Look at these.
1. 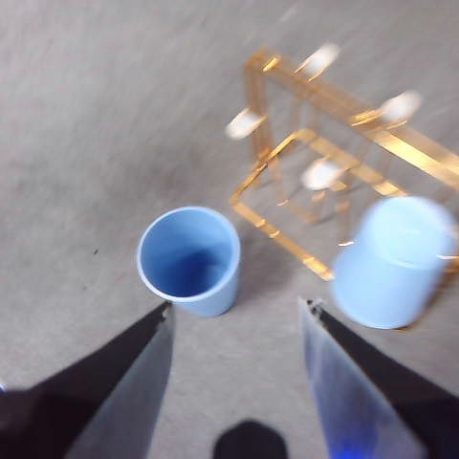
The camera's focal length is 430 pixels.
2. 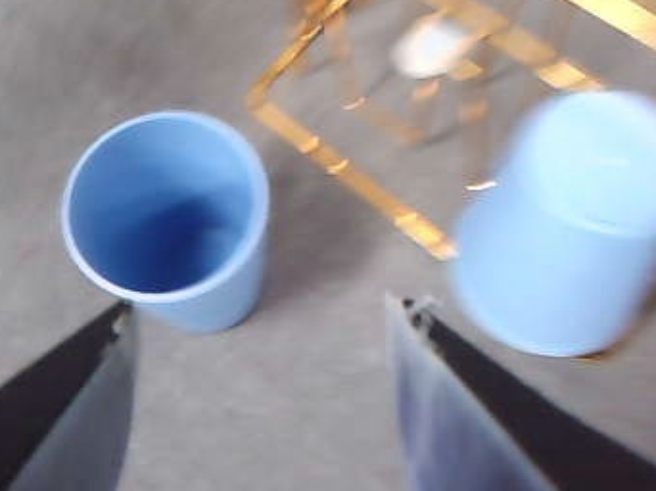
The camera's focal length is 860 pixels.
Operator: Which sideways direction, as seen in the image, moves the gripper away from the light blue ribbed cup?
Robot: Left
